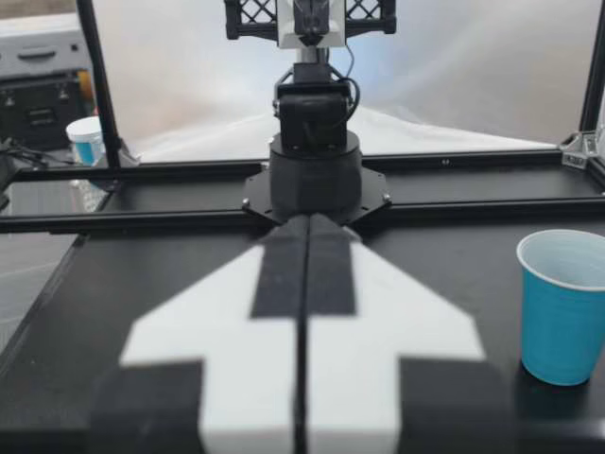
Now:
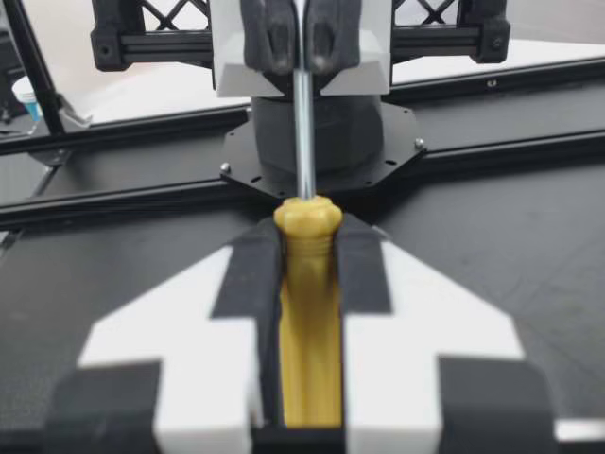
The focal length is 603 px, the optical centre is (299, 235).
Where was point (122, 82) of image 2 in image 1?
[166, 134]
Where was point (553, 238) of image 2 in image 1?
[469, 267]
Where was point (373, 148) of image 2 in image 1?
[353, 197]
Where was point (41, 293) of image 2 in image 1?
[111, 274]
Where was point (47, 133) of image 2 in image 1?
[107, 166]
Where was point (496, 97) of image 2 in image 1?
[447, 172]
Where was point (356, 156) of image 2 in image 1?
[340, 202]
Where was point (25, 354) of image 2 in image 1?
[105, 309]
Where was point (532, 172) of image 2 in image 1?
[463, 225]
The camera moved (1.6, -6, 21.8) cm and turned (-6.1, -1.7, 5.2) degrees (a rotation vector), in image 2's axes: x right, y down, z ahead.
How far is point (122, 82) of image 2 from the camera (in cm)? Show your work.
Match in image 1: (166, 134)
Lens distortion: small
Without the rotation = (166, 134) rotated by (6.1, 1.7, -5.2) degrees = (170, 80)
Parallax in x = 170 - 122 = 48 px
Pixels from centre = 170 - 299 = -129 px
Depth = (focal length * move right - pixels from centre * move ahead) / parallax = (603 * 1.6 - (-129) * 21.8) / 48 = (964.8 - (-2812.2)) / 48 = 3777 / 48 = 78.7 cm
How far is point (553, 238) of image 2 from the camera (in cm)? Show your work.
Match in image 1: (469, 267)
Lens distortion: small
Without the rotation = (469, 267) rotated by (6.1, 1.7, -5.2) degrees = (488, 186)
Parallax in x = 488 - 553 = -65 px
Pixels from centre = 488 - 299 = 189 px
Depth = (focal length * move right - pixels from centre * move ahead) / parallax = (603 * 1.6 - 189 * 21.8) / (-65) = (964.8 - 4120.2) / (-65) = -3155.4 / (-65) = 48.5 cm
